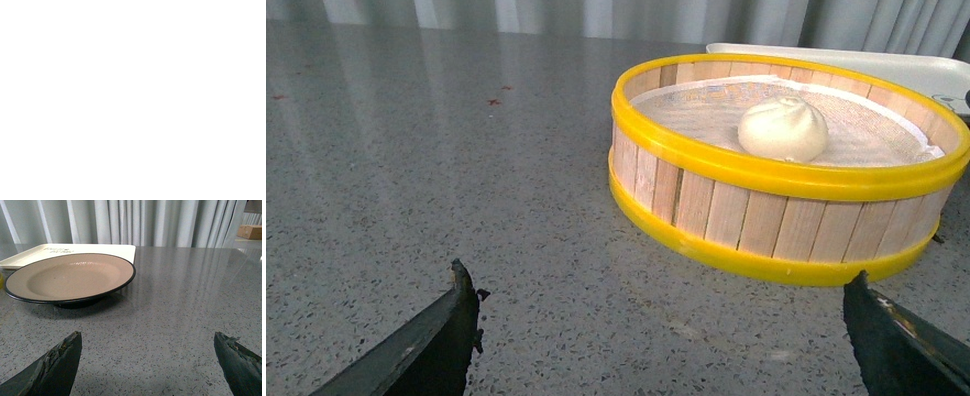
Query: What's the depth of the surface at (27, 322) in this frame?
A. 24.4 cm B. 40.2 cm
Result: A
Query: How far does the surface at (202, 352) lie from the point of view of this shot?
A. 87.7 cm B. 41.6 cm C. 19.7 cm D. 9.3 cm
Result: C
Query: By what amount is the surface at (141, 306) deeper than the surface at (98, 324)?
A. 4.5 cm B. 8.5 cm
Result: A
Query: Give an estimate of the distance between the surface at (201, 356) and the surface at (29, 311).
A. 27.0 cm B. 13.2 cm
Result: A
